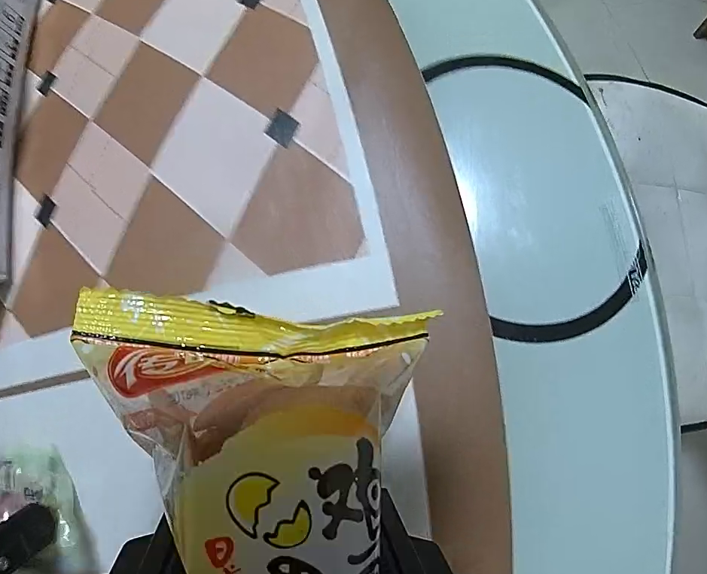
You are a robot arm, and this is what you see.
Would you say the surface at (319, 382) or the surface at (569, 489) is farther from the camera? Answer in a sentence. That's the surface at (569, 489).
From this vantage point, how far off is the surface at (481, 131)? No need to be exact. Tell me briefly. 18 centimeters or so.
From the camera, how far is the surface at (25, 208)? No need to be exact. Tell me briefly. Depth: 19 centimeters.
Camera-to-surface at (429, 180) range? No need to be exact. Tell me briefly. Close to 17 centimeters.
Along the viewing direction, how far away is the surface at (454, 287)? No need to be exact. Tell me briefly. 17 centimeters or so.
What's the camera depth reading for the surface at (611, 564)? No need to be exact. Answer in a sentence. That's 15 centimeters.
